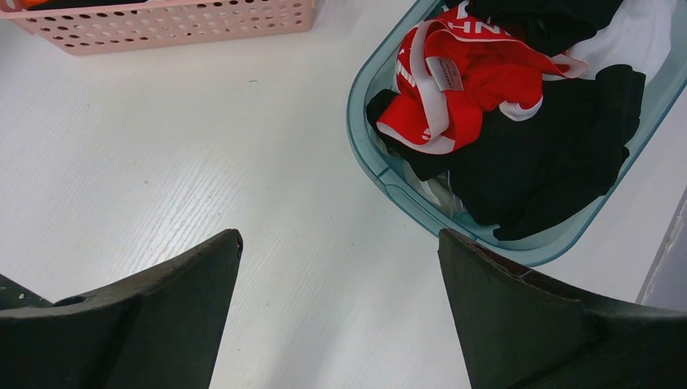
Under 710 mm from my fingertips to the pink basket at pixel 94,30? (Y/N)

Y

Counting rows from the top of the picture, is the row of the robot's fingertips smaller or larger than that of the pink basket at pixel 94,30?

The row number is larger for the robot's fingertips.

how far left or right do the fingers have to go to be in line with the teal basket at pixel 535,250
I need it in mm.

From here, 174 mm to the right.

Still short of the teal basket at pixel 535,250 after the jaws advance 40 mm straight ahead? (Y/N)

Y

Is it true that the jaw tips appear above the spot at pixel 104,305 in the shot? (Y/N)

Y.

